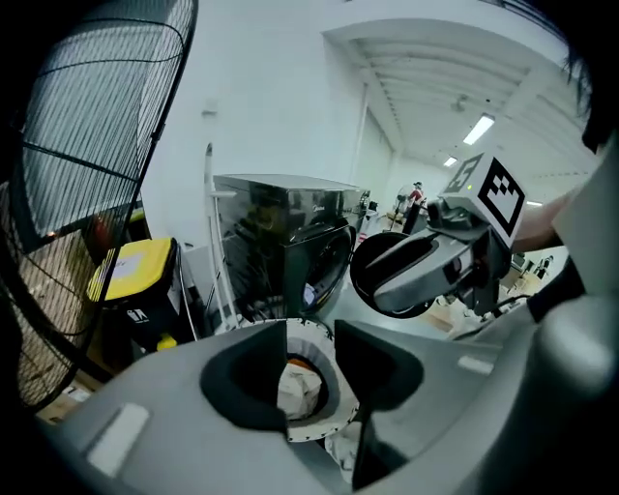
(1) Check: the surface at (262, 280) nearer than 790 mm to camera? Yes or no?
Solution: Yes.
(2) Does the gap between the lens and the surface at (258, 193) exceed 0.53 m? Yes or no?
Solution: No.
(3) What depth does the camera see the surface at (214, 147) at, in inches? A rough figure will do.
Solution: 25 in.
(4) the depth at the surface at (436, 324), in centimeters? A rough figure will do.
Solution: 104 cm.
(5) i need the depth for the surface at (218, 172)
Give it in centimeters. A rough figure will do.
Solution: 73 cm.
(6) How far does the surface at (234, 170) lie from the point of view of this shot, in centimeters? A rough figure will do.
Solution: 81 cm.
